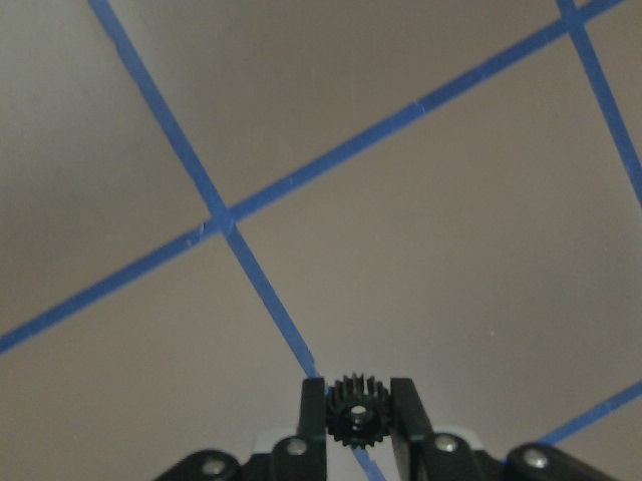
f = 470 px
> Depth estimate for pixel (465, 408), please. Report lengths in cm.
31.3 cm
> Report the point-to-point distance between pixel (465, 408) and pixel (40, 280). Report lengths in cm.
28.5 cm
> distance camera pixel (505, 74)
Report lengths in cm.
27.9 cm
> distance camera pixel (385, 442)
Report lengths in cm.
12.2 cm
> In this picture, how far from the camera is pixel (537, 159)? Report lengths in cm.
28.8 cm
